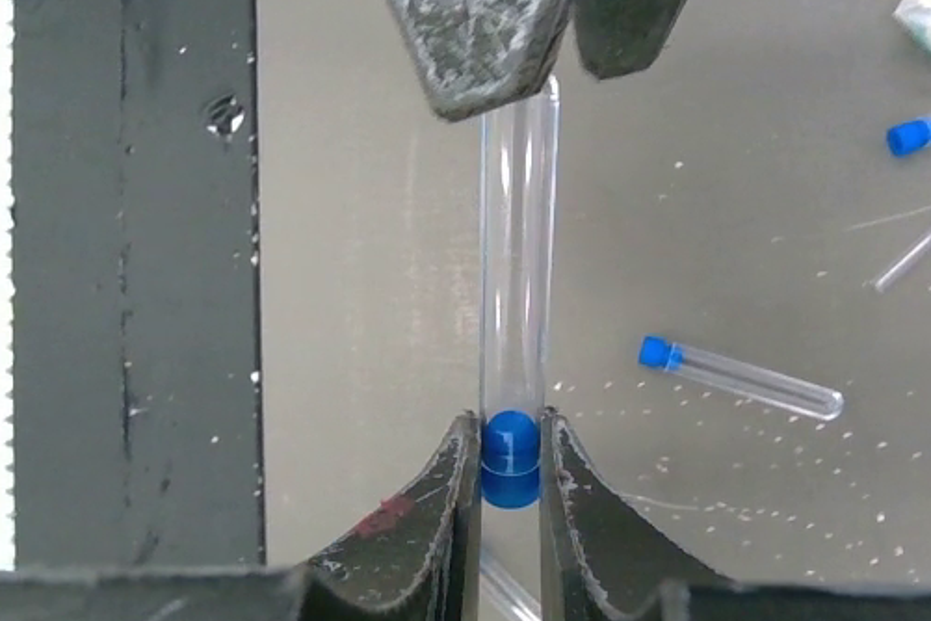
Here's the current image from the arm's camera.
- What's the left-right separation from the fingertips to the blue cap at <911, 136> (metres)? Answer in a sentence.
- The lateral move that lines the hand up with the blue cap at <911, 136> is 0.165 metres right.
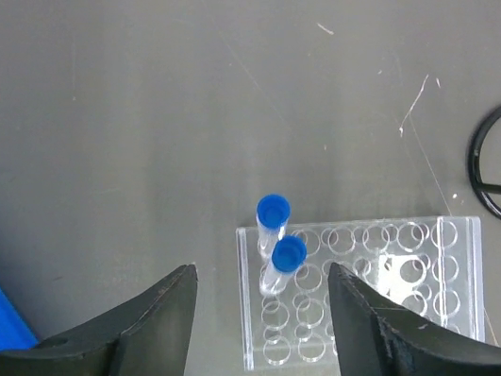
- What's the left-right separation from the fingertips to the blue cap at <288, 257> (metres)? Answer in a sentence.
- The lateral move that lines the hand up with the blue cap at <288, 257> is 0.010 metres right.
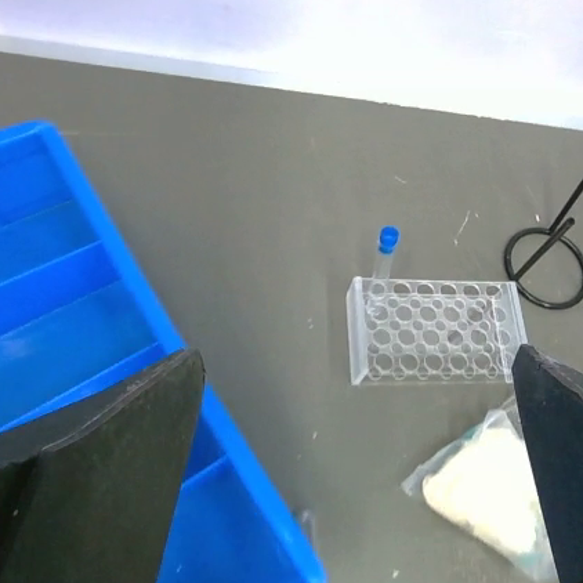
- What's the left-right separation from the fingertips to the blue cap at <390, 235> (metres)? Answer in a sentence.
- The lateral move that lines the hand up with the blue cap at <390, 235> is 0.023 metres right.
